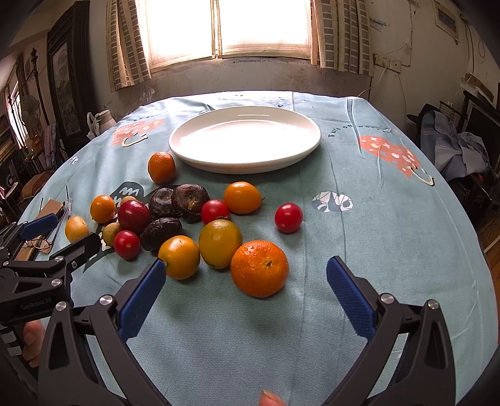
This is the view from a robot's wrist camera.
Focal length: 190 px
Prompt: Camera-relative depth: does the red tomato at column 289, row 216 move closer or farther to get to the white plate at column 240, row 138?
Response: Farther

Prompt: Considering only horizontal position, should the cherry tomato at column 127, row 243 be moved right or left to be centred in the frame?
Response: Right

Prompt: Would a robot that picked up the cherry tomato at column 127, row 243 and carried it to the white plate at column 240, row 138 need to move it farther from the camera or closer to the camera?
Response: Farther

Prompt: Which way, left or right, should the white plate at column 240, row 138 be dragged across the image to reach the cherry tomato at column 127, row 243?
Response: Left

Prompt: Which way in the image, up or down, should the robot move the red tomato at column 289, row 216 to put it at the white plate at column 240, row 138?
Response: Up

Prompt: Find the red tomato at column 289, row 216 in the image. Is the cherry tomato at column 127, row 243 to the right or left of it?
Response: Left

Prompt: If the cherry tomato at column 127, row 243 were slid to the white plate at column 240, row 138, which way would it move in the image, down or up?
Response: Up

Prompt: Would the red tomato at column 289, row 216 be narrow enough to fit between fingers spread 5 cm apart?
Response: Yep

